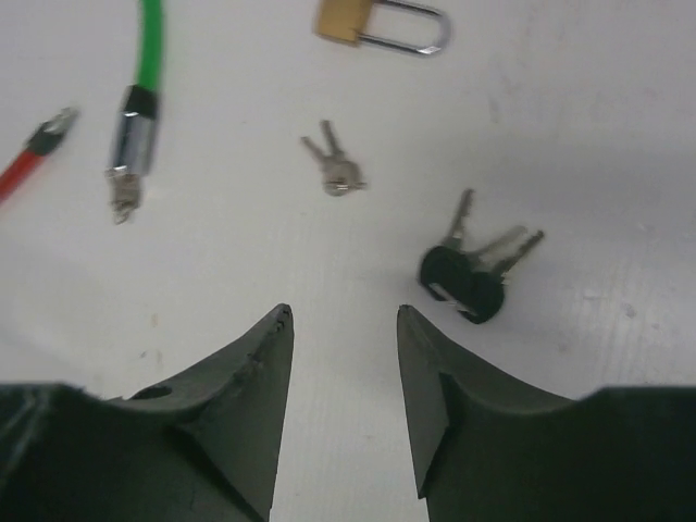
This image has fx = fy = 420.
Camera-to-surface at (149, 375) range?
About 30.0 centimeters.
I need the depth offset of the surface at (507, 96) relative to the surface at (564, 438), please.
About 15.9 centimeters.
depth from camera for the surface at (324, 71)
About 24.0 centimeters.
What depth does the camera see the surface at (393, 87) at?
About 22.4 centimeters.
